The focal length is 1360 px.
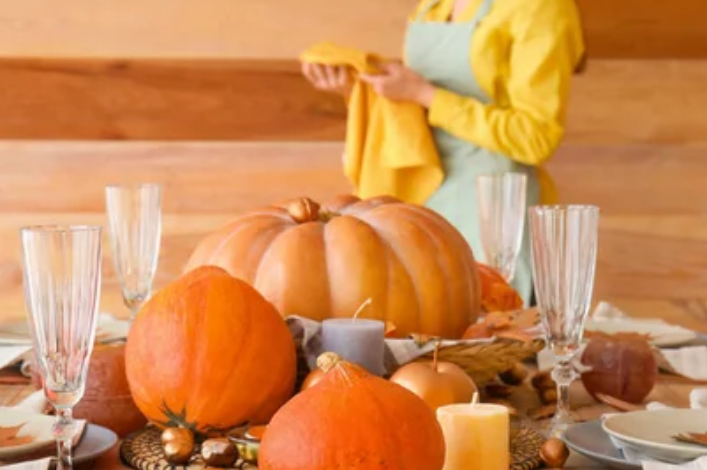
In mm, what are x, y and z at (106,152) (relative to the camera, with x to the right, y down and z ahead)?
(-636, -213, 3501)

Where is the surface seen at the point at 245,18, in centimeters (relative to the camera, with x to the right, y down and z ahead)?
(-28, -55, 347)

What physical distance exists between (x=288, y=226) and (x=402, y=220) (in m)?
0.13

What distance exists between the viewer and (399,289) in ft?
5.02

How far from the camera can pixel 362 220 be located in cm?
155

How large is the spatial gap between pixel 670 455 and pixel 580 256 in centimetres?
21

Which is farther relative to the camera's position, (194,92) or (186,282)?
(194,92)

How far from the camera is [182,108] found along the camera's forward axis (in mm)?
3497

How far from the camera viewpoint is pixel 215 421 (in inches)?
49.6

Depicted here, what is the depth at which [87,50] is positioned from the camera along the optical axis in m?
3.48

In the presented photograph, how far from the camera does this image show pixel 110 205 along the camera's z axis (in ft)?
5.31

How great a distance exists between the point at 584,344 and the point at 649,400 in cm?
23

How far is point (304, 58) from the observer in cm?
281

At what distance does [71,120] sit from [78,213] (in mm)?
241

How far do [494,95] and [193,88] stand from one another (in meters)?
0.91

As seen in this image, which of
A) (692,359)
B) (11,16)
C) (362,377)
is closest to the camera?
(362,377)

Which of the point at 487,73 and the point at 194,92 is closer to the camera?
the point at 487,73

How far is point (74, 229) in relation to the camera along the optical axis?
1.07 metres

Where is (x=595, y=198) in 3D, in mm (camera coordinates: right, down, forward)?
(624, -96, 3517)

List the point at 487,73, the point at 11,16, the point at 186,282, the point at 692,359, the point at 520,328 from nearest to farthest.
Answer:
the point at 186,282, the point at 520,328, the point at 692,359, the point at 487,73, the point at 11,16

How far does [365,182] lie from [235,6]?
80cm

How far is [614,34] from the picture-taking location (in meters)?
3.50

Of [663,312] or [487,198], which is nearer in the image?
[487,198]
